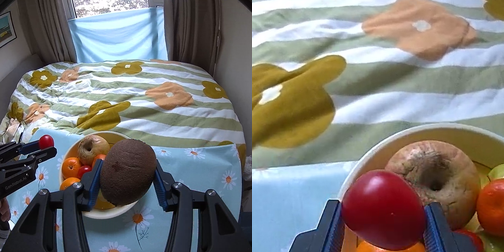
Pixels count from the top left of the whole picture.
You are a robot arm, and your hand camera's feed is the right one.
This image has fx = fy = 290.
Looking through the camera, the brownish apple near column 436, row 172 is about 19 centimetres away.
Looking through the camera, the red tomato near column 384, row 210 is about 10 centimetres away.
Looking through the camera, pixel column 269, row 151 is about 45 centimetres away.
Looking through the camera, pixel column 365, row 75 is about 55 centimetres away.
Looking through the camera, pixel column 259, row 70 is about 57 centimetres away.
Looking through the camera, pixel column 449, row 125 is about 25 centimetres away.
